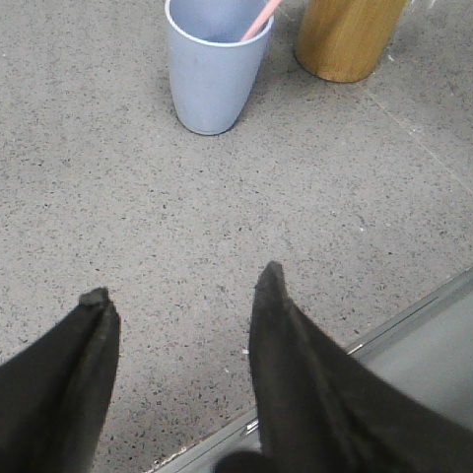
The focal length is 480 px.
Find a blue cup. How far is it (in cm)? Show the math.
Location: (212, 66)
Endpoints: (168, 67), (258, 67)
Apparent span = 258 - 168 = 90 px
True span: about 6.7 cm
Depth = focal length * true span / apparent span = 480 * 6.7 / 90 = 35.7 cm
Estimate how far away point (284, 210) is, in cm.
38.2
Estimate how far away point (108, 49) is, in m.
0.474
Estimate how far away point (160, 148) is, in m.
0.410
